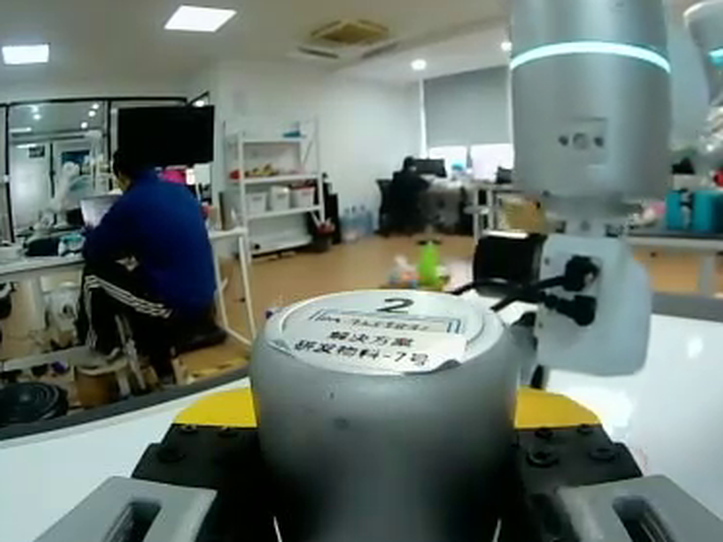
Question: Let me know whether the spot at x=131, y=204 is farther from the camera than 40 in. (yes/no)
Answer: yes

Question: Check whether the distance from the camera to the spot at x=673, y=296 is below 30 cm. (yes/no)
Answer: no

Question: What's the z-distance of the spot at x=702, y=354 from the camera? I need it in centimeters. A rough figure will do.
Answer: It's 41 cm away.

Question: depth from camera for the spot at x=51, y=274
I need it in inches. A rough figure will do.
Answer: It's roughly 57 in from the lens.

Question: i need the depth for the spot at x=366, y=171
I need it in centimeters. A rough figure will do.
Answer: I'd say 579 cm.

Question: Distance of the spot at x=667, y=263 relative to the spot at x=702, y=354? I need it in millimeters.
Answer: About 3520 mm apart.

